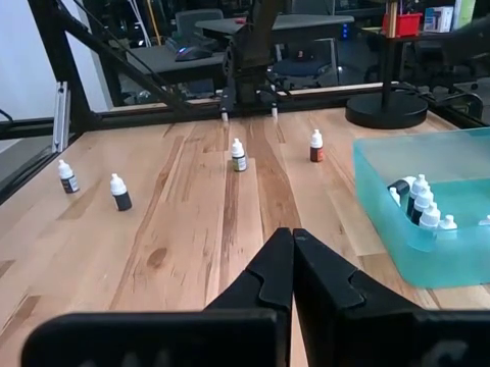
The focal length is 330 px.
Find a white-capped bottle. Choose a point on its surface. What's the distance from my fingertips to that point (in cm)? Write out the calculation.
Where the fingertips would meet: pixel (294, 241), depth ≈ 10.9 cm
White-capped bottle: pixel (67, 177), depth ≈ 46.9 cm
Ahead = object depth − fingertip depth = 46.9 − 10.9 = 36.0 cm
Right of the fingertips ≈ -28.6 cm
Down from the fingertips ≈ -2.8 cm
Straight-line distance = √(ahead² + right² + down²) = √(36.0² + (-28.6)² + (-2.8)²) = 46.1 cm
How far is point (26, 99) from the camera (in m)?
2.331
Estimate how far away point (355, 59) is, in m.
3.872
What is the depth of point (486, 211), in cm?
36.2
